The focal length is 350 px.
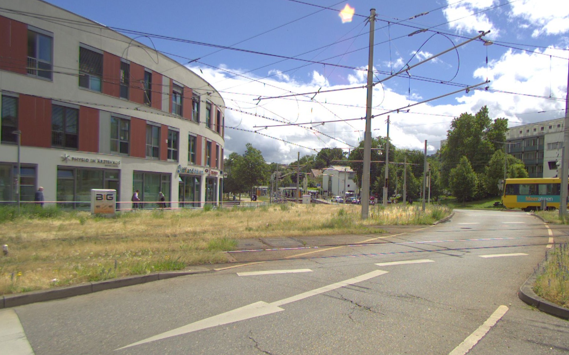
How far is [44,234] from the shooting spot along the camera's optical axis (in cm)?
1119

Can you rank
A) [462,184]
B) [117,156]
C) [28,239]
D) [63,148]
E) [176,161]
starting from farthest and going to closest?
1. [462,184]
2. [176,161]
3. [117,156]
4. [63,148]
5. [28,239]

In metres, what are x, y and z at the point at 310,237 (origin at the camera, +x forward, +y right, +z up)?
(10.83, 0.82, -1.82)

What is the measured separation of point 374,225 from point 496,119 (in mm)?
74520

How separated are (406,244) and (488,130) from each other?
77.4 m

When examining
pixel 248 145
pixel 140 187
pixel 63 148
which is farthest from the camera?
pixel 248 145

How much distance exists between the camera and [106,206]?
18.2 meters

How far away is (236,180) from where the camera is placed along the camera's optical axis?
46.6 m

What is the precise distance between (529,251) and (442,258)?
2.80 meters

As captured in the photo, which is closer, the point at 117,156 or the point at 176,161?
the point at 117,156

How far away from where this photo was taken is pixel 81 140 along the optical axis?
2375cm

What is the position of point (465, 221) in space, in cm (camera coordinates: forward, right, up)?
(1706, 900, -212)

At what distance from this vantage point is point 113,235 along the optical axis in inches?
450

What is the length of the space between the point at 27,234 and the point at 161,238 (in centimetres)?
453

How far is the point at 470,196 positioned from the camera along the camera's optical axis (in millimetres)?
70184

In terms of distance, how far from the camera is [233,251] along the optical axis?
8.50 m

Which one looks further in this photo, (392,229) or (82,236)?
(392,229)

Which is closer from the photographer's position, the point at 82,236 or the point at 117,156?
the point at 82,236

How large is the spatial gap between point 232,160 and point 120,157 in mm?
29381

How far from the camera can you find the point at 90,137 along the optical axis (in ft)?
79.7

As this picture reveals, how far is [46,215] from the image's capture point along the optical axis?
16627 millimetres

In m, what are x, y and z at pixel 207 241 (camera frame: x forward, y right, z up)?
(9.86, -2.17, -1.74)

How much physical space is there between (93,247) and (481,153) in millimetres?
78225
